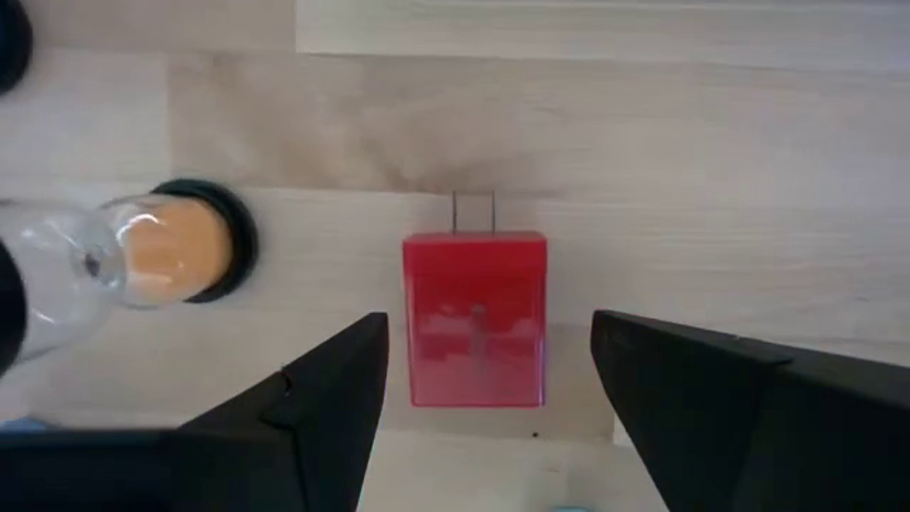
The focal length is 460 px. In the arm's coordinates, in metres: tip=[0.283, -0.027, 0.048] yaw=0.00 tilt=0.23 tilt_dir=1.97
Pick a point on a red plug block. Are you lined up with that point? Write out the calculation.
Red plug block: at (477, 320)
Going straight down, the gripper lands at: (497, 297)
Error right in the picture ≈ -0.006 m
Error up in the picture ≈ -0.008 m
Picture right, in the arm's axes = (cos(yaw), sin(yaw)) = (cos(0.00), sin(0.00)) = (1.000, 0.000)
Picture up, in the arm's axes = (-sin(yaw), cos(yaw)) = (0.000, 1.000)
Move = error right · picture right + error up · picture up = -0.006 · (1.000, 0.000) + (-0.008) · (0.000, 1.000) = (-0.006, -0.008) m
Target = tip + move = (0.283, -0.027) + (-0.006, -0.008) = (0.277, -0.035) m
Distance to move = √((-0.006)² + (-0.008)²) = 0.010 m
Lined up (within 0.02 m)? 0.010 < 0.02, so yes
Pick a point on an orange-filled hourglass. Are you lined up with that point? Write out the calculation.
Orange-filled hourglass: at (172, 248)
Going straight down, the gripper lands at: (497, 297)
Error right in the picture ≈ -0.101 m
Error up in the picture ≈ 0.014 m
Picture right, in the arm's axes = (cos(yaw), sin(yaw)) = (cos(0.00), sin(0.00)) = (1.000, 0.000)
Picture up, in the arm's axes = (-sin(yaw), cos(yaw)) = (0.000, 1.000)
Move = error right · picture right + error up · picture up = -0.101 · (1.000, 0.000) + 0.014 · (0.000, 1.000) = (-0.101, 0.014) m
Target = tip + move = (0.283, -0.027) + (-0.101, 0.014) = (0.182, -0.013) m
Distance to move = √((-0.101)² + 0.014²) = 0.102 m
Lined up (within 0.02 m)? 0.102 ≥ 0.02, so no
